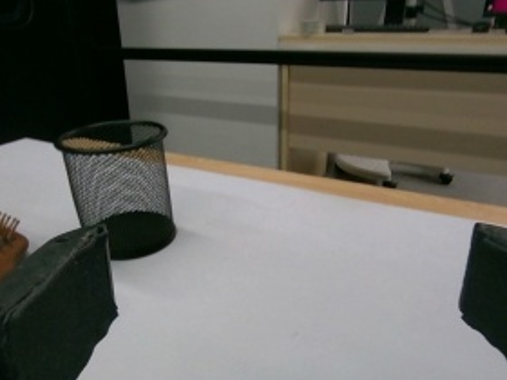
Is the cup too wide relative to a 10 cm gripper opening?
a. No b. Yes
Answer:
a.
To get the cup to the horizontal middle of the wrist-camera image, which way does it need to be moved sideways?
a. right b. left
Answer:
a.
